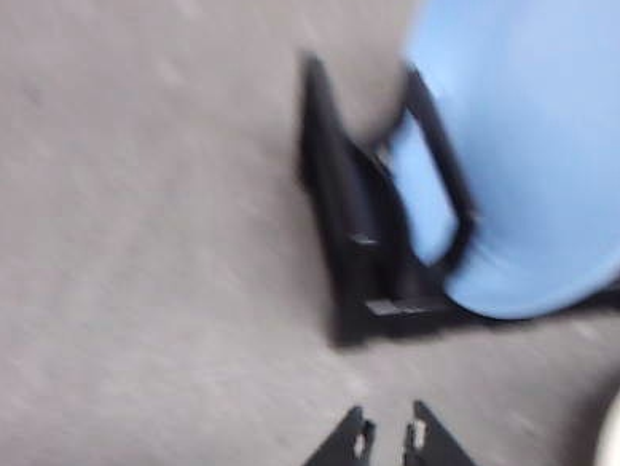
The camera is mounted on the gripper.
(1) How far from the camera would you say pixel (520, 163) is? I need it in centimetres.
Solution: 34.2 cm.
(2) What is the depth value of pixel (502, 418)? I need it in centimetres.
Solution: 32.4 cm.
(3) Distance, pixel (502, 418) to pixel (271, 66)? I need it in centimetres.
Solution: 27.7 cm.
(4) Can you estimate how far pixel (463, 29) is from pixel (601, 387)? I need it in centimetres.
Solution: 19.8 cm.
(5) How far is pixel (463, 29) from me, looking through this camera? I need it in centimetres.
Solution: 38.4 cm.
